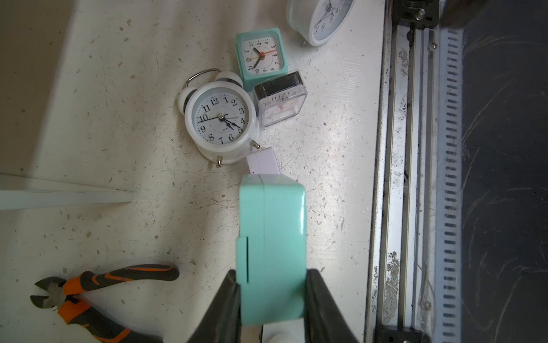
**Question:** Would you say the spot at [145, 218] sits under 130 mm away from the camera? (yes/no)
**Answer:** No

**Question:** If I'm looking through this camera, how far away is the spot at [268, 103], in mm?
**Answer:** 218

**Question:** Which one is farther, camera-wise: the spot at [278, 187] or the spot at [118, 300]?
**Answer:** spot at [118, 300]

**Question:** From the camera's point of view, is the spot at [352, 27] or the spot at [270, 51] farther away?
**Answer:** spot at [352, 27]

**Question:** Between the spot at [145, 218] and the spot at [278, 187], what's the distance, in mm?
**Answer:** 232

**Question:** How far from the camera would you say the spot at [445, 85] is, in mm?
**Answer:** 289

